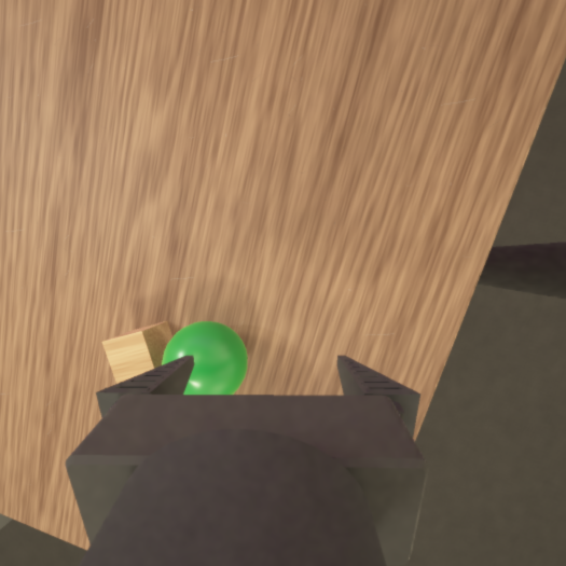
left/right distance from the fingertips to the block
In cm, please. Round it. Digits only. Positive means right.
-9
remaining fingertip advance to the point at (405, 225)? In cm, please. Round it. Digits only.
6
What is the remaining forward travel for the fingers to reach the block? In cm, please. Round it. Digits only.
4
